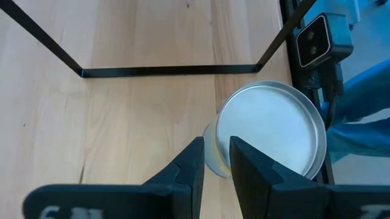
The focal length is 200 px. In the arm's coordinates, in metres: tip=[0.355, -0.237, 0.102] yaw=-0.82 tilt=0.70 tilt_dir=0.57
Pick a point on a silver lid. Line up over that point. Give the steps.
Silver lid: at (268, 130)
Where the gripper would land: (213, 147)
Error right in the picture ≈ 0.036 m
Error up in the picture ≈ 0.012 m
Picture right, in the arm's axes = (cos(yaw), sin(yaw)) = (cos(-0.82), sin(-0.82)) = (0.682, -0.731)
Picture up, in the arm's axes = (-sin(yaw), cos(yaw)) = (0.731, 0.682)
Move = error right × picture right + error up × picture up = 0.036 × (0.682, -0.731) + 0.012 × (0.731, 0.682) = (0.033, -0.018) m
New position = tip + move = (0.355, -0.237) + (0.033, -0.018) = (0.388, -0.255) m
Distance to move = √(0.033² + (-0.018)²) = 0.038 m
Already lined up (within 0.02 m)? 0.038 ≥ 0.02, so no
